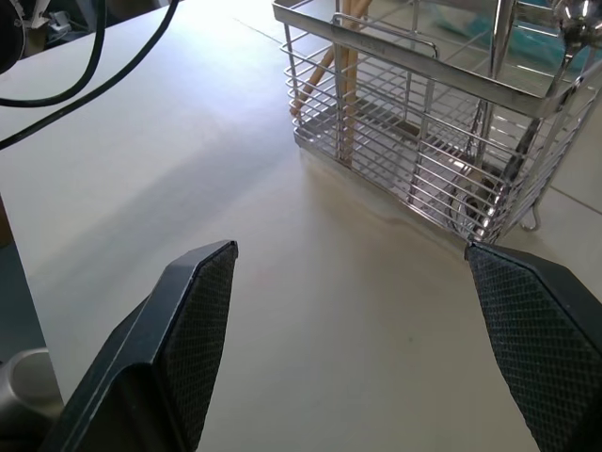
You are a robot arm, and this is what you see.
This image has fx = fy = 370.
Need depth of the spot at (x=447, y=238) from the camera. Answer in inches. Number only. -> 11.3
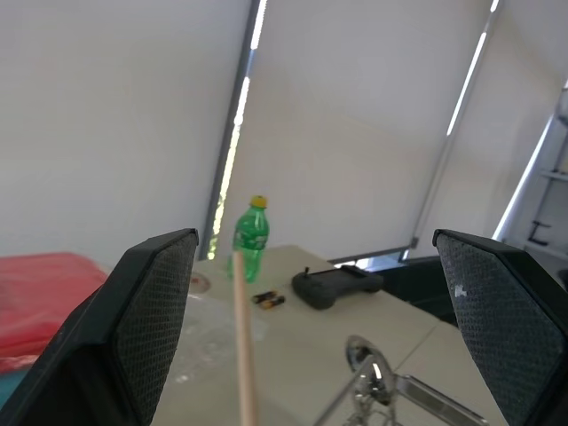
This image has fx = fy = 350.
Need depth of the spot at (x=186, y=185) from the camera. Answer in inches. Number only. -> 33.7
